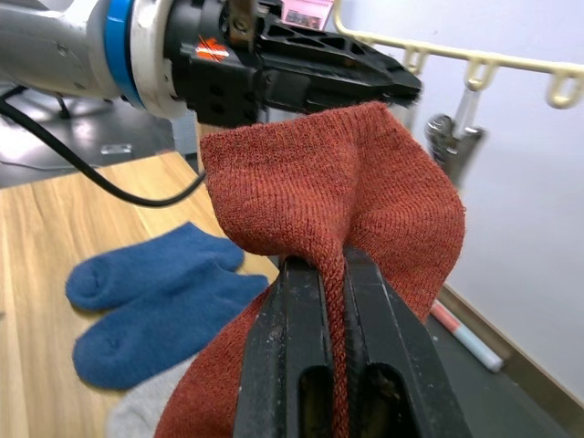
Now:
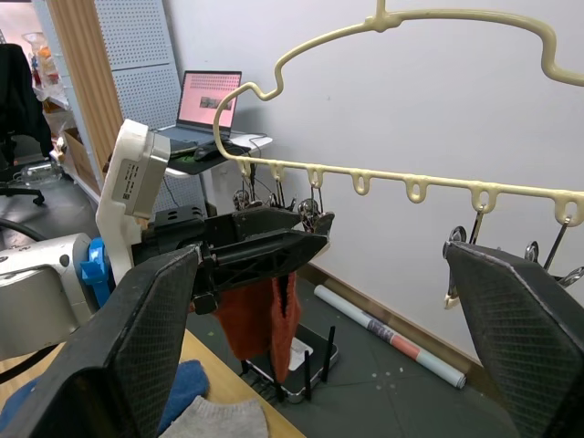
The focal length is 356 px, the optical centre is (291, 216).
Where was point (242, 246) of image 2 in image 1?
moved
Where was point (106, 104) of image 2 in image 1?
out of view
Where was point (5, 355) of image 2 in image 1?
moved
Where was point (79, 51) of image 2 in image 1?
out of view
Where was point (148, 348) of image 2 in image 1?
on the gripper
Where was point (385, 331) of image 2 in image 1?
hidden
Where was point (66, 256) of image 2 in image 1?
moved
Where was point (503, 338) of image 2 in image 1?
on the gripper
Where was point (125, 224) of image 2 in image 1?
moved
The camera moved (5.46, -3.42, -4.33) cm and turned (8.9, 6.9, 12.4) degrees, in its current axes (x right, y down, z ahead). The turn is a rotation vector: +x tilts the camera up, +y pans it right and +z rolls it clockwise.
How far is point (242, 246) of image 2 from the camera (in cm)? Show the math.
Match in image 1: it moved, so can't triangulate
Depth ≈ 17.9 cm
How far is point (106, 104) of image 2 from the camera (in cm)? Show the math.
Match in image 1: out of view, so can't triangulate
Depth ≈ 47.1 cm
